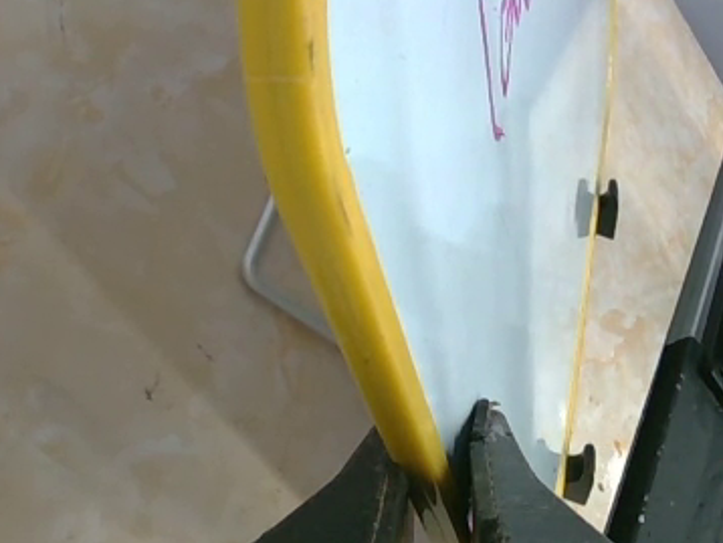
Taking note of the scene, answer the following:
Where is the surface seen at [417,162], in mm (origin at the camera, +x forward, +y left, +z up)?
(99, -7, 13)

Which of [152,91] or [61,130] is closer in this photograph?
[61,130]

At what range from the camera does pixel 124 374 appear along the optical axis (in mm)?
228

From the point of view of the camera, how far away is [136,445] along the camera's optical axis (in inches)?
8.76

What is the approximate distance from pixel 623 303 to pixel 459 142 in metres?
0.350

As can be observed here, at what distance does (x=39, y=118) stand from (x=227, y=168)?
0.062 meters

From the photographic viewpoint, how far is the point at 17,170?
0.228m

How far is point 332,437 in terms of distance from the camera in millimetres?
267

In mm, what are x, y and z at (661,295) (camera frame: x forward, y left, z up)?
(475, -186, -15)

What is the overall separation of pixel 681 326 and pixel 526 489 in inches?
16.46

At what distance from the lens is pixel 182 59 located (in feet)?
0.923

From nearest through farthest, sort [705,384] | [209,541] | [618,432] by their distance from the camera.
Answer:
[209,541] → [618,432] → [705,384]

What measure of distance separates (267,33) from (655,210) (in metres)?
0.490

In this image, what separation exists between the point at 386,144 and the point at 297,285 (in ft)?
0.639

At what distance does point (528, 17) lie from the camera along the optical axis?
0.163m

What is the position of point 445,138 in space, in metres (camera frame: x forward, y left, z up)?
(0.110, -0.012, 0.018)

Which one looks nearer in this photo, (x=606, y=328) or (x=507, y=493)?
(x=507, y=493)

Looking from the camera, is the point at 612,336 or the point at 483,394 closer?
the point at 483,394

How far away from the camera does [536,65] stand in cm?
17.5

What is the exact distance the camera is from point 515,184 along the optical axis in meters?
0.165

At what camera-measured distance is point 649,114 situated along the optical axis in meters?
0.557

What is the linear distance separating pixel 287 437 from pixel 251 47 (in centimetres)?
20.3

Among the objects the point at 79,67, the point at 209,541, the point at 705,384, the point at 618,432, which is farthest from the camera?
the point at 705,384
